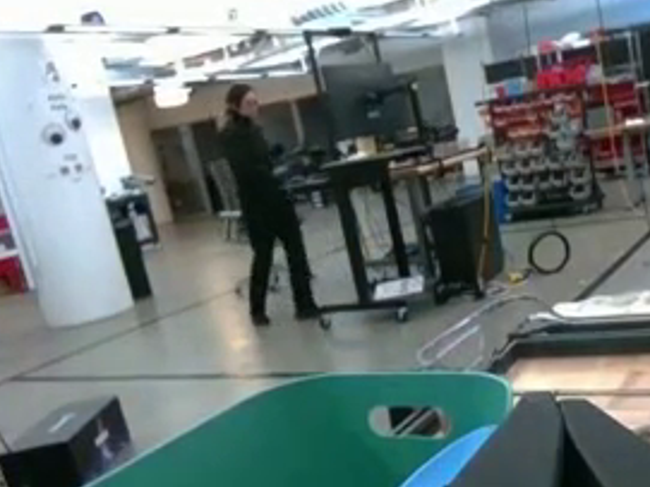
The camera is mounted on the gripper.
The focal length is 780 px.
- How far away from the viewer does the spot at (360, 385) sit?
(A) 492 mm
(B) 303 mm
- A
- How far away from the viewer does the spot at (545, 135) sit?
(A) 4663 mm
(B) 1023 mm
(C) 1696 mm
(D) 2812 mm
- A
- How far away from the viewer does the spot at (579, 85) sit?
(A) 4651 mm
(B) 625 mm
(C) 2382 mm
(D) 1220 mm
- A
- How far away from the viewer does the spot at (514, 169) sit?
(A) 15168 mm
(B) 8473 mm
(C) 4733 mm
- C
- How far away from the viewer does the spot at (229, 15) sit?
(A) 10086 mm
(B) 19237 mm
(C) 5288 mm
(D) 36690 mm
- C
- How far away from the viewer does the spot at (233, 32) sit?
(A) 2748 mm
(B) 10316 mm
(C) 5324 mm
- C
